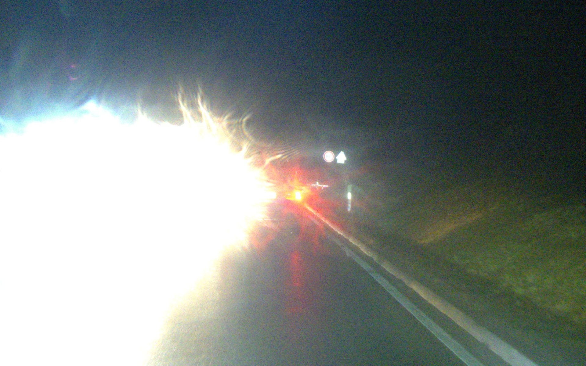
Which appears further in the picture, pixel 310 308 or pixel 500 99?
pixel 500 99

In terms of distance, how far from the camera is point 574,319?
33.7 feet

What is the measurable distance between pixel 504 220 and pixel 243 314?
350 inches

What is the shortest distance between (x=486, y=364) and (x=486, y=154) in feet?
77.5

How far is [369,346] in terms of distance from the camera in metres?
9.02

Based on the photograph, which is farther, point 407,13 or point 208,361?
point 407,13

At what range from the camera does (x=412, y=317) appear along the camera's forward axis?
35.9ft

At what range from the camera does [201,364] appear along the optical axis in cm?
828

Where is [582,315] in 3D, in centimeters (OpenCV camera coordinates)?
(286, 133, 1027)

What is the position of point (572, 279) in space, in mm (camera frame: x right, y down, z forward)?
(3084, 1097, 11467)

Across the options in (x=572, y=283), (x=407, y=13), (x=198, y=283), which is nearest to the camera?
(x=572, y=283)

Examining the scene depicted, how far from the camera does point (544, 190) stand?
20628mm

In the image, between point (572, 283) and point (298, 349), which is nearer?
point (298, 349)

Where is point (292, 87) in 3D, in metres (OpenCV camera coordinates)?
(0.06, -4.95, 56.46)

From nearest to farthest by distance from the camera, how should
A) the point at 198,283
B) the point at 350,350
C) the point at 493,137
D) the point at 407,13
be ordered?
1. the point at 350,350
2. the point at 198,283
3. the point at 493,137
4. the point at 407,13

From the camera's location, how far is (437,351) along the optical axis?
8.95 meters

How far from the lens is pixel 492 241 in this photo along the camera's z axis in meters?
17.1

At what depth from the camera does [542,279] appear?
12.3 metres

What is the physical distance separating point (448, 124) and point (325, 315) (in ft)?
91.3

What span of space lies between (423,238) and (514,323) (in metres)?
12.4

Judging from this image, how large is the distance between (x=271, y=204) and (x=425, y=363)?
46.8 ft

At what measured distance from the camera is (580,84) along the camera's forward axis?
21717 mm

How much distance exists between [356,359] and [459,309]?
2.73 metres
